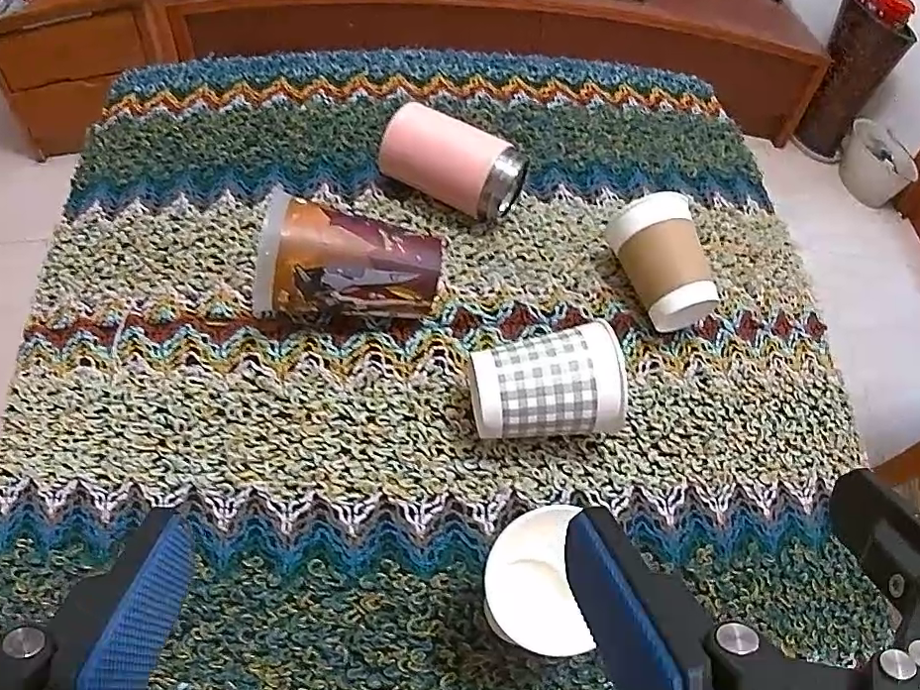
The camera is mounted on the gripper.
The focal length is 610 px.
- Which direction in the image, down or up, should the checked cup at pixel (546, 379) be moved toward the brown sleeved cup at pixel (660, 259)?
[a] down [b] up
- [b]
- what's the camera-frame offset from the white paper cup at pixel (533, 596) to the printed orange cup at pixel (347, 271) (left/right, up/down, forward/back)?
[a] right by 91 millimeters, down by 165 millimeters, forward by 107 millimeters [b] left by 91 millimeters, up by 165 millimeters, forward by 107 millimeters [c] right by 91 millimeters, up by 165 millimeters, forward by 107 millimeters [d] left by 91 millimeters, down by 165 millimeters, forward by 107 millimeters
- [b]
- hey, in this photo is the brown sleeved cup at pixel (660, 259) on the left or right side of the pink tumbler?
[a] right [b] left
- [a]
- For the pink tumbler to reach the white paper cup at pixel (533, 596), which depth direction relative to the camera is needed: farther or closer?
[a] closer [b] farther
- [a]
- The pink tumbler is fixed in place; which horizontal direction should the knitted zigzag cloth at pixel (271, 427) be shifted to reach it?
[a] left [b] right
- [b]
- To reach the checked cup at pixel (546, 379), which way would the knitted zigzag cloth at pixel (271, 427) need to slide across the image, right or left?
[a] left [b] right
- [b]
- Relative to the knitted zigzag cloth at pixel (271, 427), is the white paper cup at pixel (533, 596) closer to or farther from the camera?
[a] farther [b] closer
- [b]
